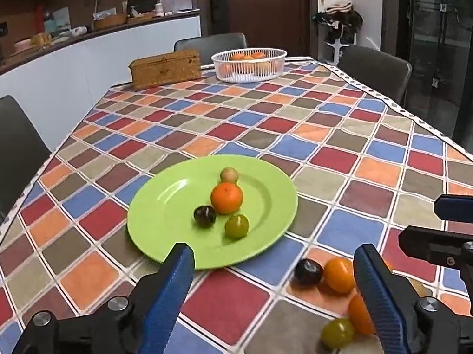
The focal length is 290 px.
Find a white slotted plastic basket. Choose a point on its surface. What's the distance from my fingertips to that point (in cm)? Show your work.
Where the fingertips would meet: pixel (273, 248), depth ≈ 13.1 cm
White slotted plastic basket: pixel (249, 66), depth ≈ 85.6 cm
Forward = object depth − fingertip depth = 85.6 − 13.1 = 72.5 cm
Right of the fingertips ≈ -7.6 cm
Down from the fingertips ≈ -37.7 cm
Distance = √(forward² + right² + down²) = √(72.5² + (-7.6)² + (-37.7)²) = 82.1 cm
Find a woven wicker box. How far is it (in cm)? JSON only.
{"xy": [166, 70], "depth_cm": 90.5}
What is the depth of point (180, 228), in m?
0.34
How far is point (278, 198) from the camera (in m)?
0.36
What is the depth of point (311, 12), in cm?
213.9
